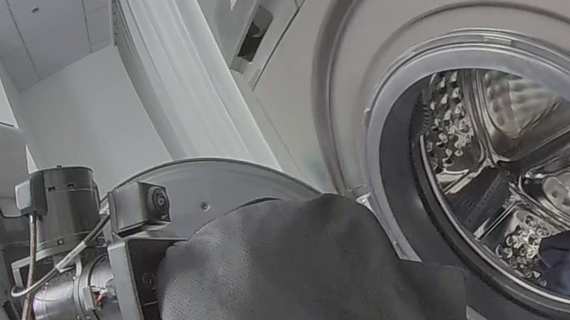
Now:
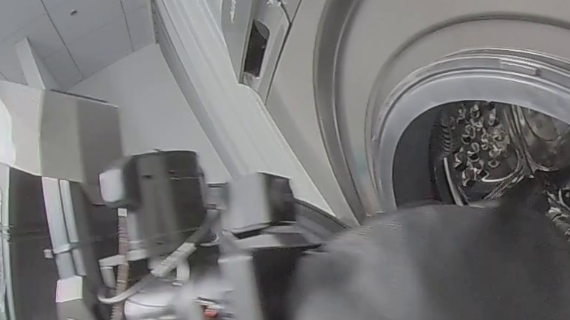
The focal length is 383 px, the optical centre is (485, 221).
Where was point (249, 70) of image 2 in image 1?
[242, 55]
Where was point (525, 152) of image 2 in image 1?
[487, 143]
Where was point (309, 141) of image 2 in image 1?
[296, 118]
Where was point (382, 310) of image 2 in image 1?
moved
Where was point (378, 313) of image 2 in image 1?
moved
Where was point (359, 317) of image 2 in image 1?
moved
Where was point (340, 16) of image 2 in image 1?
[346, 3]
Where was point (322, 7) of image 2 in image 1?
out of view
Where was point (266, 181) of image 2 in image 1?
moved
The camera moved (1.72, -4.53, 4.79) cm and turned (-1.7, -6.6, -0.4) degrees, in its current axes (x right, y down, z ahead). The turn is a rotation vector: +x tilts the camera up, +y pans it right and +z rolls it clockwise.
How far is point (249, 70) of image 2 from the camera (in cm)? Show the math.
In image 1: (242, 55)
Lens distortion: too large to triangulate
Depth by eye ≈ 36.4 cm
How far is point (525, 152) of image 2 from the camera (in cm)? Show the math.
In image 1: (487, 143)
Lens distortion: small
Corrected for the turn = (487, 143) rotated by (1.7, 6.6, 0.4) degrees = (532, 131)
Parallax in y = 131 − 152 = -21 px
Pixels from centre = 131 − 221 = -90 px
Depth = (focal length × move down − pixels from centre × move ahead) ÷ parallax = (383 × (-4.53) − (-90) × 4.79) ÷ (-21) = (-1734.99 − (-431.1)) ÷ (-21) = -1303.89 ÷ (-21) = 62.1 cm
